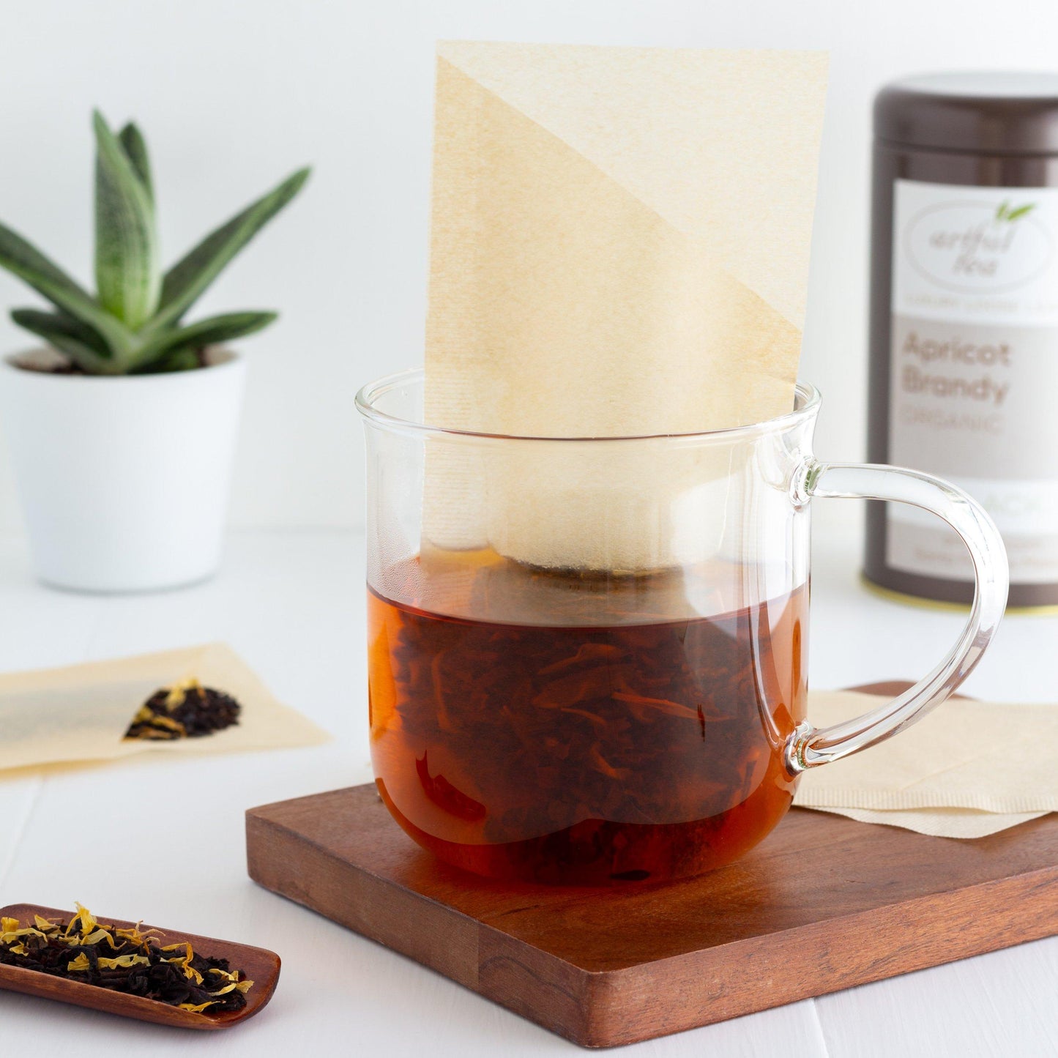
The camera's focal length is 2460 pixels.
<question>Let me know the depth of the green succulent leaf near (x=124, y=234). I need it in centimeters.</question>
<answer>Approx. 73 cm.</answer>
<question>As seen in the photo, which lies farther from the camera: pixel (x=923, y=219) or the glass mug near (x=611, y=635)?</question>
<answer>Pixel (x=923, y=219).</answer>
<question>How much is the distance from the glass mug near (x=611, y=635) to the green succulent leaf near (x=124, y=234)? I need it in centimeters.</question>
<answer>Approx. 34 cm.</answer>
<question>What distance is the glass mug handle near (x=968, y=641) from the camera at? I need it in centimeters.</question>
<answer>Approx. 46 cm.</answer>
